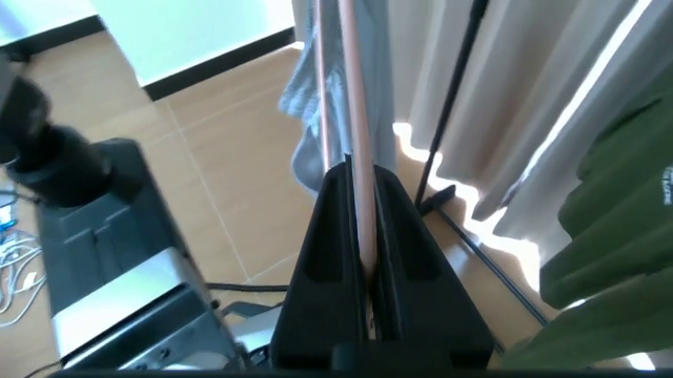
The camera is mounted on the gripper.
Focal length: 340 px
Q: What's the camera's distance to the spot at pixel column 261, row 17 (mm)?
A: 1854mm
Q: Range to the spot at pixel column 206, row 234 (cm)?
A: 127.8cm
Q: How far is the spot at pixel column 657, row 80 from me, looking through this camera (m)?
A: 0.530m
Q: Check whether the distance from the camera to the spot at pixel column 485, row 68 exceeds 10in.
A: yes
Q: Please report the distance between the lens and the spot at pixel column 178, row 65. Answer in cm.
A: 175.2cm
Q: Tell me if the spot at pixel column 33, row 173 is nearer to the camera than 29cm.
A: no
